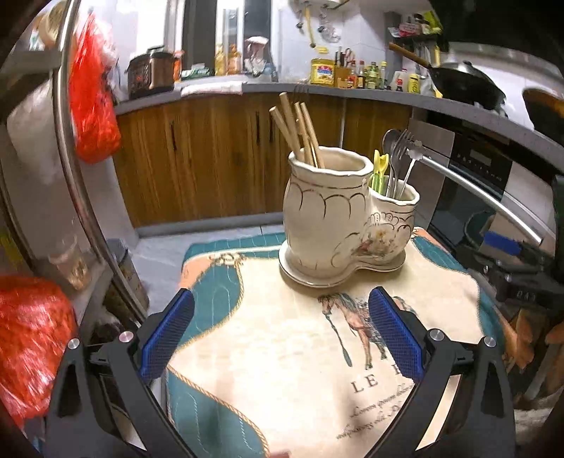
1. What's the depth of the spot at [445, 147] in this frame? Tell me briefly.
From where the picture was taken, the spot at [445, 147] is about 43.3 cm away.
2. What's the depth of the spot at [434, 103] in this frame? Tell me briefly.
From where the picture was taken, the spot at [434, 103] is about 39.8 cm away.
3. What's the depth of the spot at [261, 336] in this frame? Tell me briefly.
From where the picture was taken, the spot at [261, 336] is about 20.5 cm away.
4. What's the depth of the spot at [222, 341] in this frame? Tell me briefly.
From where the picture was taken, the spot at [222, 341] is about 19.6 cm away.
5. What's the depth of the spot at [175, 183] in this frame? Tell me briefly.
From where the picture was taken, the spot at [175, 183] is about 99.5 cm away.
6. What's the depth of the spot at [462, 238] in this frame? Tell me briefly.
From where the picture was taken, the spot at [462, 238] is about 44.3 cm away.
